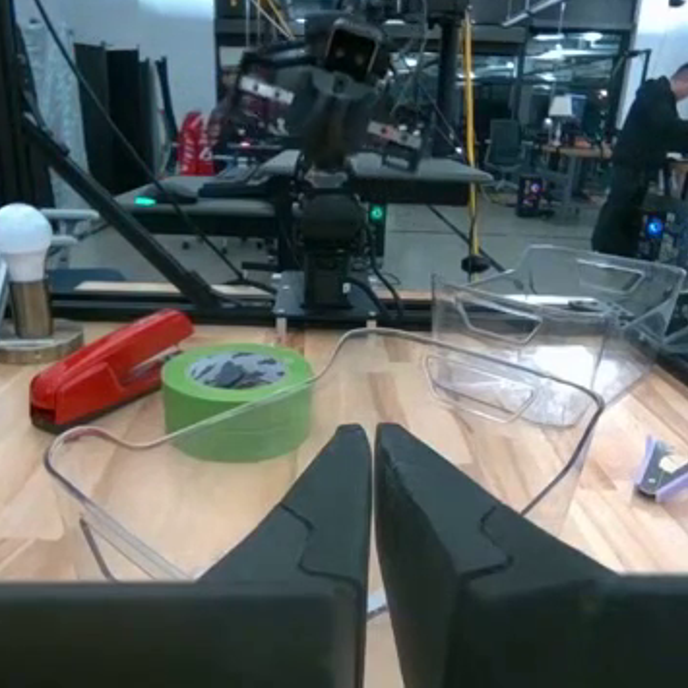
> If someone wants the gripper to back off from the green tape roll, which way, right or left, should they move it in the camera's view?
Right
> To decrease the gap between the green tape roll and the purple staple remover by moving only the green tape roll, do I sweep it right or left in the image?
Right
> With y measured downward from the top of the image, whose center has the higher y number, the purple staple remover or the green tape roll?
The purple staple remover
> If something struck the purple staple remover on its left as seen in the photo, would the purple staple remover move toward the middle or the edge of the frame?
The edge
